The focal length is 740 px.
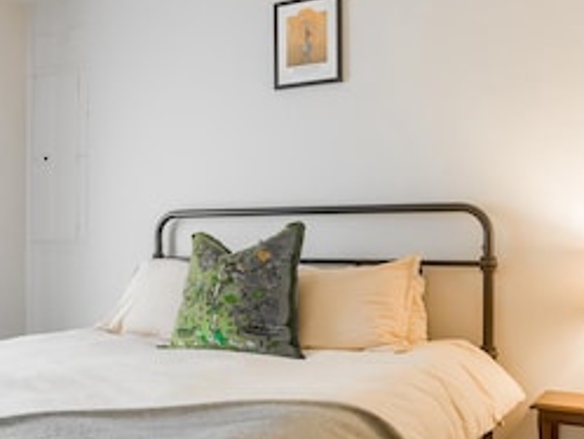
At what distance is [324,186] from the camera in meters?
3.40

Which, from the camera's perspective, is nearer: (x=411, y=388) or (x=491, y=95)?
(x=411, y=388)

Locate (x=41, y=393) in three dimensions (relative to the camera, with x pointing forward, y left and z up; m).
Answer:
(1.74, 0.62, -0.43)

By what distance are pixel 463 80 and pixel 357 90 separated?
0.44 m

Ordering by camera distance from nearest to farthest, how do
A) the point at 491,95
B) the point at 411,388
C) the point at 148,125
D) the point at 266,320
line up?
the point at 411,388 → the point at 266,320 → the point at 491,95 → the point at 148,125

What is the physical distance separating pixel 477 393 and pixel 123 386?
1.20m

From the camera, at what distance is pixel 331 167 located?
134 inches

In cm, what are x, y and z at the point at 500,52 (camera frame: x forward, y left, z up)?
(313, -78, 65)

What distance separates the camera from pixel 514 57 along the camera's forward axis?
310 centimetres

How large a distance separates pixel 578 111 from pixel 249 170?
1.38m

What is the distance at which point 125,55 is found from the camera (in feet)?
12.8

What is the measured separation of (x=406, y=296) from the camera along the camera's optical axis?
2.85 meters

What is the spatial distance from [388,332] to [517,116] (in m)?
1.02

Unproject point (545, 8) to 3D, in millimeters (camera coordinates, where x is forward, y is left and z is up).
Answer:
(3068, -925, 797)

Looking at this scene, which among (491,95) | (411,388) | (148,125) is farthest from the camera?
(148,125)

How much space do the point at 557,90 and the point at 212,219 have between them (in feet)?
5.16

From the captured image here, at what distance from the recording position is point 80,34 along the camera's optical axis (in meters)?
4.03

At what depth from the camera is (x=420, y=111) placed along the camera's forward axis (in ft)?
10.6

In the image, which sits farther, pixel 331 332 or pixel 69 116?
pixel 69 116

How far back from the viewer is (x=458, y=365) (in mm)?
2575

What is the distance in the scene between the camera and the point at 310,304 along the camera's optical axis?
2831 mm

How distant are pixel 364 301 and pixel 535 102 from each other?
1.03 meters
